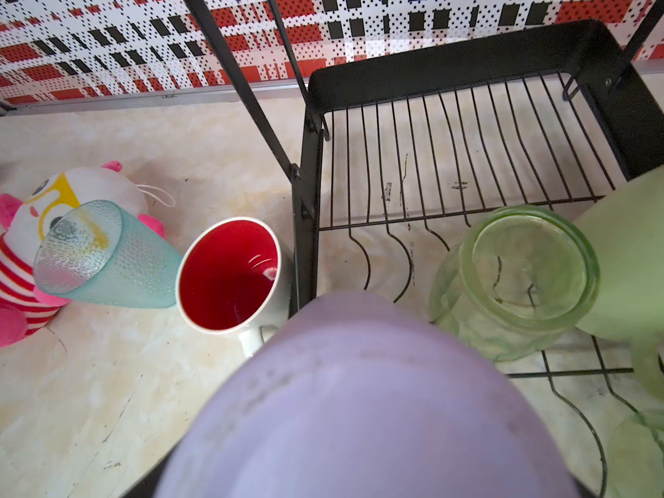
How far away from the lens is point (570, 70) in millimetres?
276

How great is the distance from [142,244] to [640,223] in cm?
33.5

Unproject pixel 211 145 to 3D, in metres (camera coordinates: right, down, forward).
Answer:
(-0.164, -0.135, 0.397)

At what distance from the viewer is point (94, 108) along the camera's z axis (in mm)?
503

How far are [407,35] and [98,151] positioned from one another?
48.2 cm

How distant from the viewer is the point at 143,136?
1.436 feet

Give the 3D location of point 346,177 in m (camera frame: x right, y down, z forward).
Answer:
(0.018, -0.076, 0.317)

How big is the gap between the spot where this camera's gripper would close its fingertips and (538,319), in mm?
100

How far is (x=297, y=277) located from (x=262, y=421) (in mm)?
150

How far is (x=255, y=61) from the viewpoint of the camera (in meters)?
0.440

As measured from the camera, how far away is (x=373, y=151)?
321mm

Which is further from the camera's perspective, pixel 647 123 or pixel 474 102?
pixel 474 102

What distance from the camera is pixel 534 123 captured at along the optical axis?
0.931 feet

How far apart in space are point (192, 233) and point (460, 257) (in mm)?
308

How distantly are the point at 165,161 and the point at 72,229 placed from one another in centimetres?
17.3

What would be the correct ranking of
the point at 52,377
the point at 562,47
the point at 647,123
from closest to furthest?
the point at 647,123 → the point at 562,47 → the point at 52,377

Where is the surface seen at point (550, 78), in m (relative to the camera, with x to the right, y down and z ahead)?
(0.249, -0.181, 0.296)

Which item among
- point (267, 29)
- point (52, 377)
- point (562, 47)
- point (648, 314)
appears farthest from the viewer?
point (267, 29)

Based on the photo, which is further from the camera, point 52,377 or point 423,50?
point 52,377

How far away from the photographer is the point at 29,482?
0.895 feet

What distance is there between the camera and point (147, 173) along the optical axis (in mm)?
403

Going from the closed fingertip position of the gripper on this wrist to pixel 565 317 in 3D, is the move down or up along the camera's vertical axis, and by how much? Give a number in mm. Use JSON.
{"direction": "up", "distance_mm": 19}

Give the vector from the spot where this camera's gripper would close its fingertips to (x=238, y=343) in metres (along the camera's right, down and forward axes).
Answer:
(-0.097, 0.036, 0.183)

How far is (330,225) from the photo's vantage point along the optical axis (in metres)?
0.298

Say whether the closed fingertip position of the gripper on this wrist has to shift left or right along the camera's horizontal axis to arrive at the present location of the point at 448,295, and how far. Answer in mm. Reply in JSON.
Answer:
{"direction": "right", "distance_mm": 67}

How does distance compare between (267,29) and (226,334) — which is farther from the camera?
(267,29)

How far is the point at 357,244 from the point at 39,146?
562 mm
